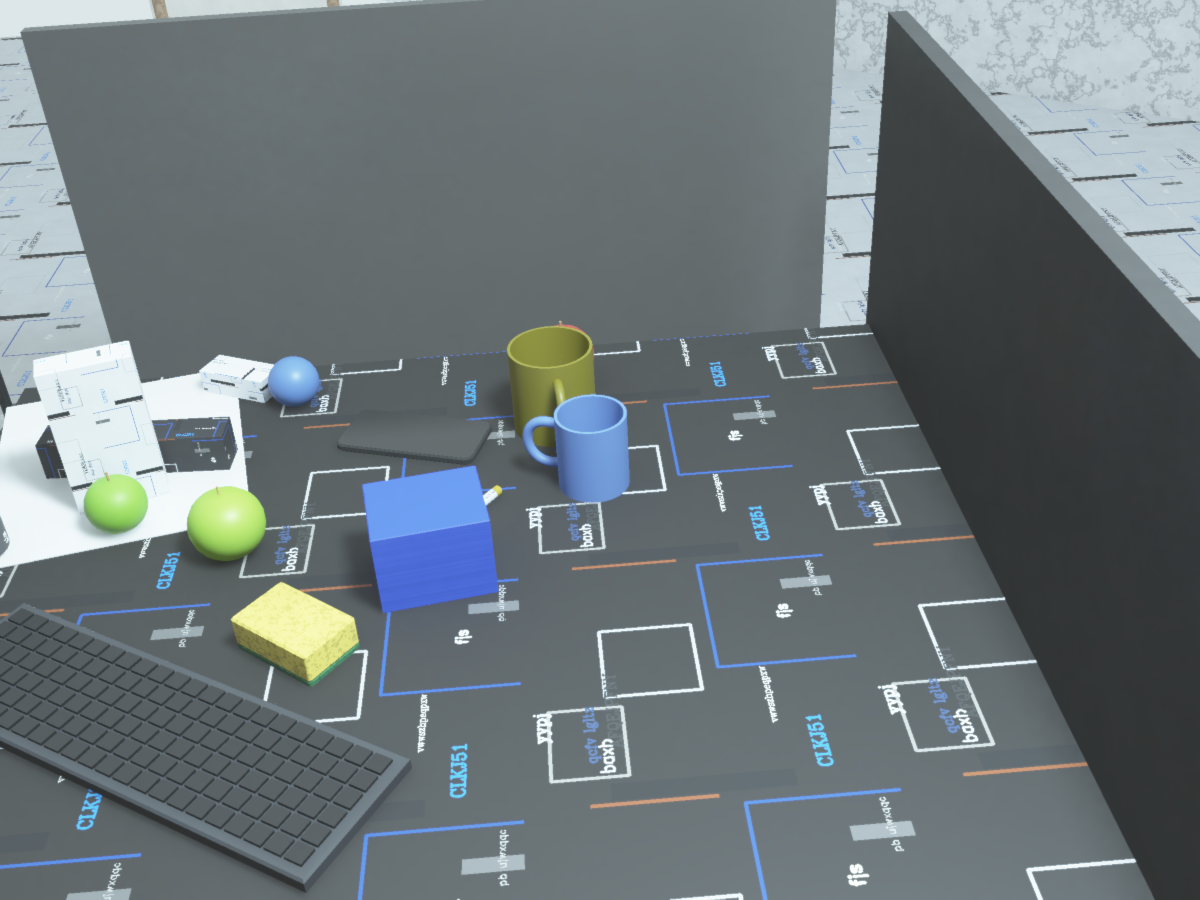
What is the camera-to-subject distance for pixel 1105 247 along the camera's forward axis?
90.0 centimetres

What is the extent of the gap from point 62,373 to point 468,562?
43.8cm

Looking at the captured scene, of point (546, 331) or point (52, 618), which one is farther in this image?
point (546, 331)

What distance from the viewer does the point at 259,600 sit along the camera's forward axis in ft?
3.77

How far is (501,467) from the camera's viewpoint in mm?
1366

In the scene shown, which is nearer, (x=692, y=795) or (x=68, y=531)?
(x=692, y=795)

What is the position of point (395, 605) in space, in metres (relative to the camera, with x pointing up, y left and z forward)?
(-0.140, 0.184, 1.180)

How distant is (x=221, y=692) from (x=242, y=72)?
0.94 m

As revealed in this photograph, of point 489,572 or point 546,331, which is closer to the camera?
point 489,572

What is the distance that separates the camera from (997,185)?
43.06 inches

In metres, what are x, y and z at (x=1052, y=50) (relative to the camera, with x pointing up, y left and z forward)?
(1.282, -1.452, 4.198)

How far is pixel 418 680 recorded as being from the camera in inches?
43.62

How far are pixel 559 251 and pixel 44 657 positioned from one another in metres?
0.97

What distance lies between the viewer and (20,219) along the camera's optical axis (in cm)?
387.4

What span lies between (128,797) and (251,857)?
0.12 m

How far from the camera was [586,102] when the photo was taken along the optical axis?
5.749ft

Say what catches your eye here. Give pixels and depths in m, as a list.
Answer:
- mug (587, 454): 1.274 m
- sponge (296, 633): 1.112 m

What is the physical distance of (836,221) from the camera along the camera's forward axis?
3579 mm
